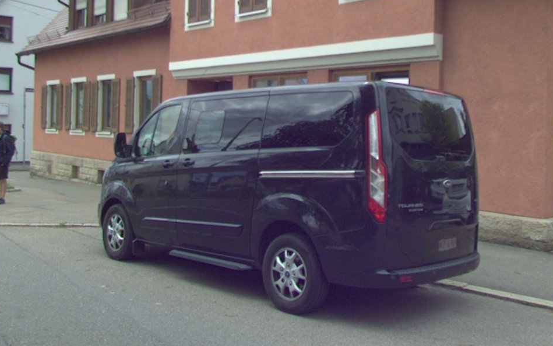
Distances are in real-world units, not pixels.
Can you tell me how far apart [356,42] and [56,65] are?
13511mm

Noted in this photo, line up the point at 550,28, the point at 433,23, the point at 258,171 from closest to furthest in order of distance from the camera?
the point at 258,171, the point at 550,28, the point at 433,23

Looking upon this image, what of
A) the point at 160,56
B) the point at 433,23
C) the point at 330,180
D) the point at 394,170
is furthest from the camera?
the point at 160,56

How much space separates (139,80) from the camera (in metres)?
15.8

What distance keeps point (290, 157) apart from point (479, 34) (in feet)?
15.7

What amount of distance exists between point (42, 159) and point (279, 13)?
13.0m

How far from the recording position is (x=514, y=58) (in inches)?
316

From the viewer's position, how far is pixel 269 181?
5.15m

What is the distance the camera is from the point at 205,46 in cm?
1294

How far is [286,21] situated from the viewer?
10962 millimetres

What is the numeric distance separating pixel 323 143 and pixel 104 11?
1448cm

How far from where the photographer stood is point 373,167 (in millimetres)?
4508

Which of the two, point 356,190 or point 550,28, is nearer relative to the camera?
point 356,190

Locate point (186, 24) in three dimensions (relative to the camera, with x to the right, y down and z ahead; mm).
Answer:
(-2101, -3373, 13385)

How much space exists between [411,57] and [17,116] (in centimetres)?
2788

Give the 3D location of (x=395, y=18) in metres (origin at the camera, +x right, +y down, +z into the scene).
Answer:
(1.91, -2.39, 9.15)

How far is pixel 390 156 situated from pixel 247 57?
7767 millimetres

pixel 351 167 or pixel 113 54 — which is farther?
pixel 113 54

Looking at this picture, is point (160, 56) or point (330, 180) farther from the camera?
point (160, 56)

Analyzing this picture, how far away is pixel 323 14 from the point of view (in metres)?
10.3

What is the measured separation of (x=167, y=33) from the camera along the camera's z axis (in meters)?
14.5

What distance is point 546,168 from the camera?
7.82 meters

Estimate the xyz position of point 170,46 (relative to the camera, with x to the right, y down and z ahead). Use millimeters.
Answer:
(-2666, -3057, 14348)
